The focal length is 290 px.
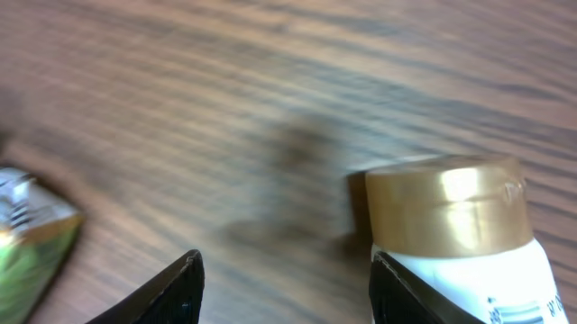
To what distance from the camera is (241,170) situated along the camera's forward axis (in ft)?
0.43

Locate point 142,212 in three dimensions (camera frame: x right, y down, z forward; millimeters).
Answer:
(-66, 24, 134)

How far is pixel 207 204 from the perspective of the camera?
132 mm

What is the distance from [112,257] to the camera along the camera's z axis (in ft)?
0.44

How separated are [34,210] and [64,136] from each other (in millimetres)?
39

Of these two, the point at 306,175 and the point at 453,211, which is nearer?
the point at 453,211

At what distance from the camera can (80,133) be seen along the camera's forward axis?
0.449 ft

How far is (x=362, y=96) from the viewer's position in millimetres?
129

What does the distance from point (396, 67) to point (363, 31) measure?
2.2 centimetres

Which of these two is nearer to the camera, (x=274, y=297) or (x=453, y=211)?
(x=453, y=211)

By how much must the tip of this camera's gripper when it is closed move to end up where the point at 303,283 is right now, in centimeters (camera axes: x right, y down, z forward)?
(0.8, 1.9, 3.4)

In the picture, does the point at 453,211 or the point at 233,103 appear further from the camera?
the point at 233,103

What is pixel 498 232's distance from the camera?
95mm

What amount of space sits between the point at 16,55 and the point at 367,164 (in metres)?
0.17

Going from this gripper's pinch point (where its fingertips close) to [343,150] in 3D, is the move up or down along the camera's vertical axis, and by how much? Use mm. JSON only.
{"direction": "up", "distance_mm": 39}

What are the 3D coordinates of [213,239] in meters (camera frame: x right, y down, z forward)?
(-0.033, 0.036, 0.132)

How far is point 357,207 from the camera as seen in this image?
0.13 meters

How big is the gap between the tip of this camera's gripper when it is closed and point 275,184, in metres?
0.04

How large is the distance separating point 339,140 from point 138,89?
96 mm

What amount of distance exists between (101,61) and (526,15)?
0.632 ft

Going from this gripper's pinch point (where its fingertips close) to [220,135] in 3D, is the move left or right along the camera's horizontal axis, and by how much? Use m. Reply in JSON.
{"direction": "left", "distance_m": 0.029}

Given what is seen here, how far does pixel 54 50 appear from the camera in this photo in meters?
0.14

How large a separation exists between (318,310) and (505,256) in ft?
0.24

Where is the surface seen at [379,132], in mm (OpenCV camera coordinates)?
(41, -12, 128)

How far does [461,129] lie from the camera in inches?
4.97
